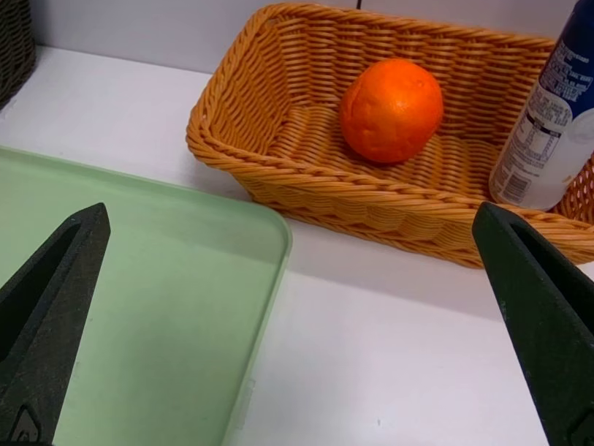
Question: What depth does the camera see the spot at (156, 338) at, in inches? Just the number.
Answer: 11.8

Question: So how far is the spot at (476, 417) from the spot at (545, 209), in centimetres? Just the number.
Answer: 15.9

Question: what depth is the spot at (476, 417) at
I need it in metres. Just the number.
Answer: 0.285

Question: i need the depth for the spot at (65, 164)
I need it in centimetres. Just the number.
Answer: 37.8

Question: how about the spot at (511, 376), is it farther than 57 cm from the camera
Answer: No

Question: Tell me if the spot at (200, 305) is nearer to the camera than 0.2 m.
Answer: No

